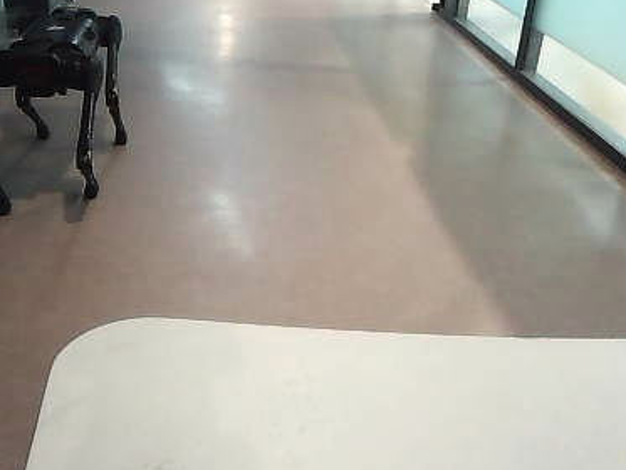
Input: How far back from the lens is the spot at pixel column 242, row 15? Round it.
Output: Somewhere near 435 cm.
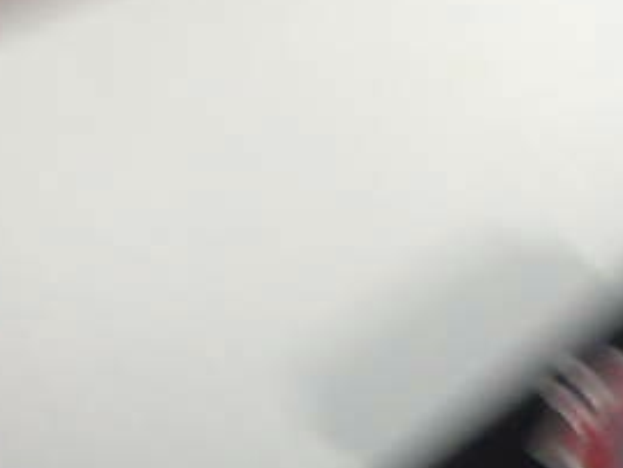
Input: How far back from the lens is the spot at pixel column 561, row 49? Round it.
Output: Somewhere near 36 cm.
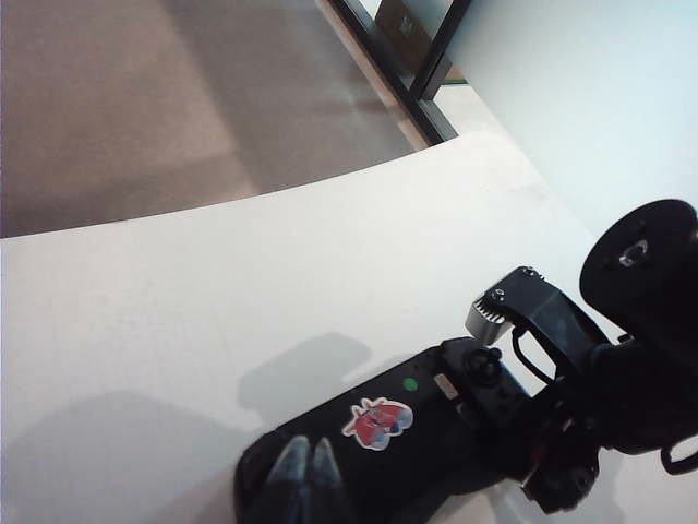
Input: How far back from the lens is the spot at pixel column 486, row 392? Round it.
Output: Somewhere near 36 cm.
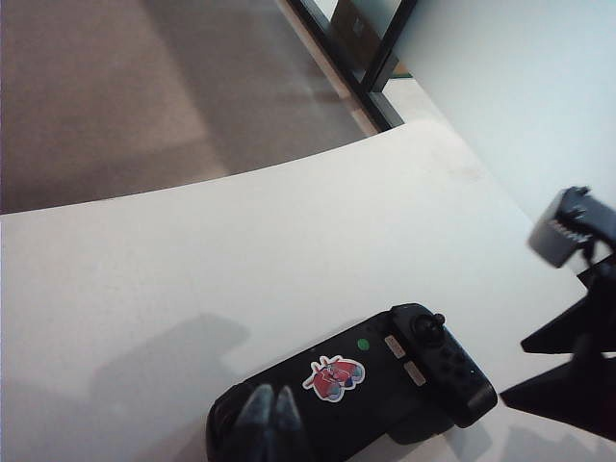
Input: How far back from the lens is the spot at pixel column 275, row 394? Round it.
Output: Somewhere near 31 cm.
